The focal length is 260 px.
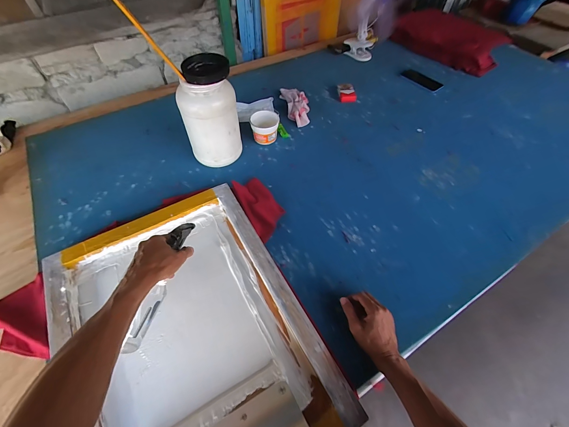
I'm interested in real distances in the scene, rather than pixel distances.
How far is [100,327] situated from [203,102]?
0.532 metres

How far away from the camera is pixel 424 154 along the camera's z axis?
0.867 meters

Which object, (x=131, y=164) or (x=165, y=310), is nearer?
(x=165, y=310)

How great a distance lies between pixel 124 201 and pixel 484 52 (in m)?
1.530

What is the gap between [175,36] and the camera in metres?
1.111

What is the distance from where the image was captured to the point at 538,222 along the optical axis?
0.707 m

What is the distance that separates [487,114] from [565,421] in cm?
154.1

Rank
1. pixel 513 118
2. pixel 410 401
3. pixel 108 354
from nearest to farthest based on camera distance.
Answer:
1. pixel 108 354
2. pixel 410 401
3. pixel 513 118

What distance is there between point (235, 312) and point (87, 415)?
31.4cm

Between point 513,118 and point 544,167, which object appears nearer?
point 544,167

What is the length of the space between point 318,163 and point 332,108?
302 millimetres

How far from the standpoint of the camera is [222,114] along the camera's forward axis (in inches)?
27.11

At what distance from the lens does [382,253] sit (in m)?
0.660

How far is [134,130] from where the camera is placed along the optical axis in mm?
951

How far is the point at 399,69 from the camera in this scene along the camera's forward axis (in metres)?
1.208

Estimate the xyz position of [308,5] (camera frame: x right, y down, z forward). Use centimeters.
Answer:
(11.3, -97.1, 123.6)

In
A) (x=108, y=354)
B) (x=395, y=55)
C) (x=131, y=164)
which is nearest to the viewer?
(x=108, y=354)

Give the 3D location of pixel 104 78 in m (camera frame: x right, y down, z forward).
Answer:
(-0.729, -0.550, 1.066)

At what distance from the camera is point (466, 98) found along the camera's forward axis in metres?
1.041

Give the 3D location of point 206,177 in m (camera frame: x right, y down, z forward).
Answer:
(-0.237, -0.110, 0.801)

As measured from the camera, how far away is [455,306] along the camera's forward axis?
599 mm

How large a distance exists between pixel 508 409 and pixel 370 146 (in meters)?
1.509

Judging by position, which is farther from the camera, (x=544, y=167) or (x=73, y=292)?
(x=544, y=167)
